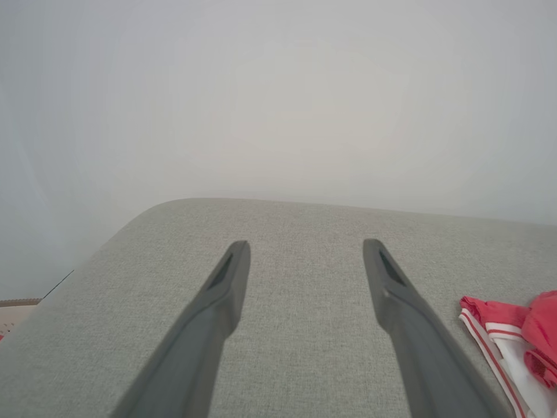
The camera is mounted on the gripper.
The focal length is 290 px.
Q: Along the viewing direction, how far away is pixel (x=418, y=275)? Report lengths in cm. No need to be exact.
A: 32 cm.
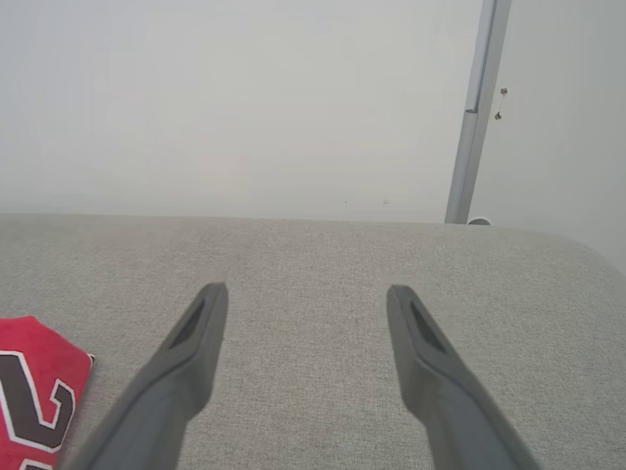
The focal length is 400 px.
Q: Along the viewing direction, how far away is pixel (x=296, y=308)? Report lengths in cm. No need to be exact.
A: 34 cm.
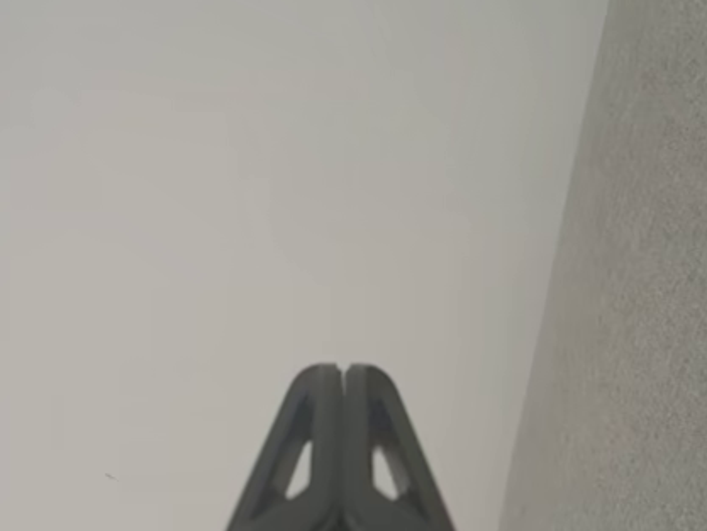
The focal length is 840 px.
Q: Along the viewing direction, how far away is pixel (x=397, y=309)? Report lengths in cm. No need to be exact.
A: 59 cm.
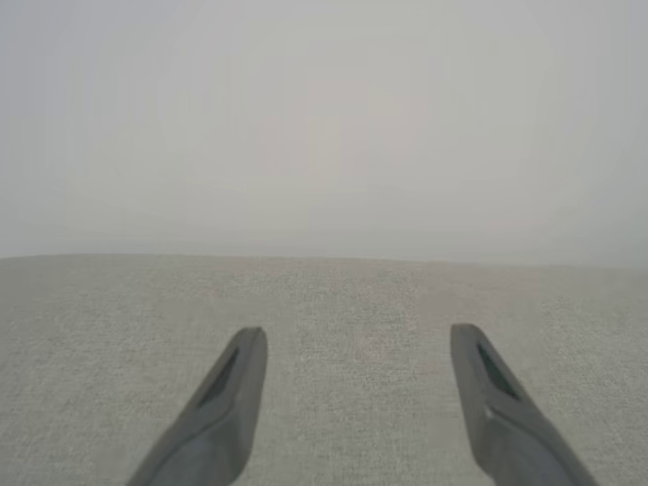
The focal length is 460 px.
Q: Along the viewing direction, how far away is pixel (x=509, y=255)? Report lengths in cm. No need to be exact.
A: 59 cm.
